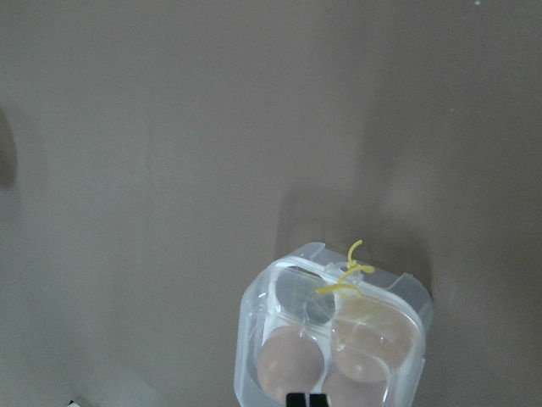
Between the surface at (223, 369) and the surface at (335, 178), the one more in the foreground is the surface at (335, 178).
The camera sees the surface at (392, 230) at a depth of 9.2 inches.
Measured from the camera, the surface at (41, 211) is 18.1 inches away.
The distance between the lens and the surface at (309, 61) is 9.2 inches.
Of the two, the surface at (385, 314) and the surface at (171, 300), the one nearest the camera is the surface at (385, 314).
